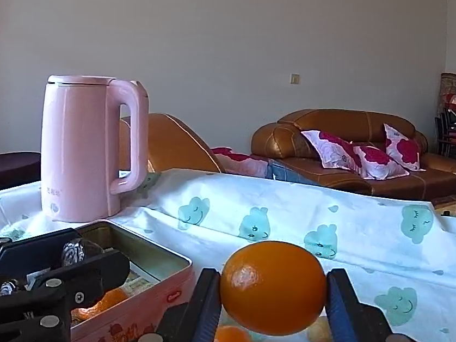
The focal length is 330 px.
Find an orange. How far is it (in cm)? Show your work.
Position in the image: (273, 284)
Edges: (273, 241), (273, 335)
Size in the image = 335 − 241 = 94 px
Actual size ≈ 3.3 cm
Depth = focal length × actual size / size in the image = 330 × 3.3 / 94 = 11.6 cm
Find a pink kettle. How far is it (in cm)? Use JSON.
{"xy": [83, 185], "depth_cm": 43.6}
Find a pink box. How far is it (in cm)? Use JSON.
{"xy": [102, 335], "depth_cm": 19.3}
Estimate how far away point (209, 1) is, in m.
2.235
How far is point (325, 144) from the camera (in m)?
2.374
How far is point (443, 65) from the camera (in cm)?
395.1
